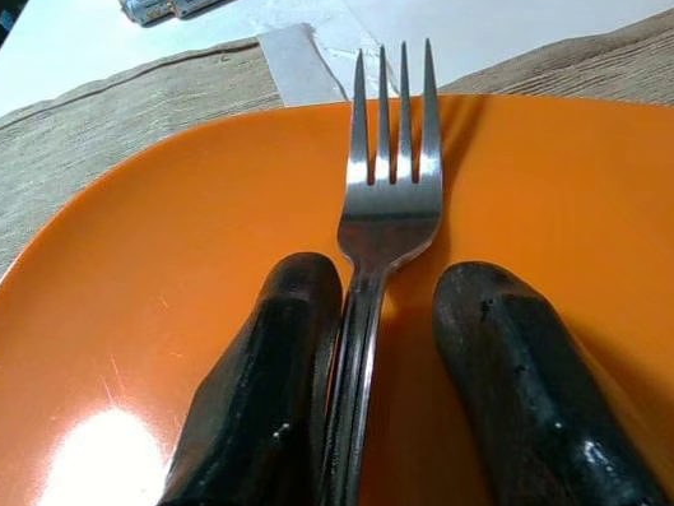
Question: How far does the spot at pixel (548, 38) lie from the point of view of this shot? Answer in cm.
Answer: 17.8 cm

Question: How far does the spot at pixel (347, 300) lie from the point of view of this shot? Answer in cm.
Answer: 10.8 cm

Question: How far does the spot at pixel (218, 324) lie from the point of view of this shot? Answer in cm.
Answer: 12.0 cm

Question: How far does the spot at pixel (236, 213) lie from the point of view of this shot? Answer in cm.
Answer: 14.0 cm

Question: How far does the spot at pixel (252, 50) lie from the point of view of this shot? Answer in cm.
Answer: 22.6 cm

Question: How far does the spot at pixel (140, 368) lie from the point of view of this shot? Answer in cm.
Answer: 11.8 cm

